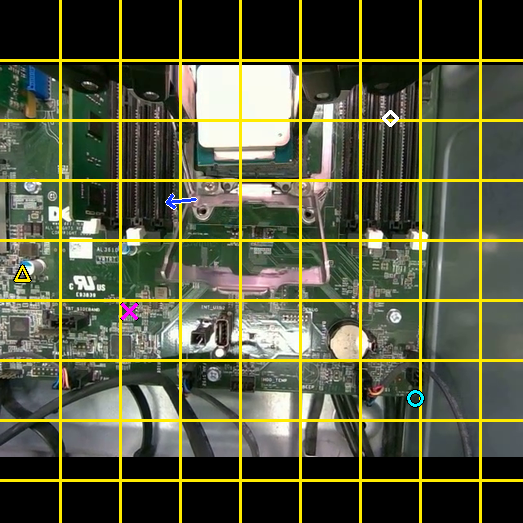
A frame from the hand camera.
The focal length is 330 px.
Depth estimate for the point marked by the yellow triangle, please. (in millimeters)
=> About 177 millimeters from the camera.
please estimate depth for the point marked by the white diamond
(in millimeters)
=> It's 162 millimeters away.
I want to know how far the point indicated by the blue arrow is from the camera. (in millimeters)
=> Somewhere near 169 millimeters.
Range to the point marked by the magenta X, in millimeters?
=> Looks like 176 millimeters.
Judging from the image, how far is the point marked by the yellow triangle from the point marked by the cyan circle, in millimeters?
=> ~229 millimeters
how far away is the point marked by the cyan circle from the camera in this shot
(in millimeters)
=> Maybe 179 millimeters.
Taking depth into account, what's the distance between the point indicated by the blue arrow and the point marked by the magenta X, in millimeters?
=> Best guess: 63 millimeters.
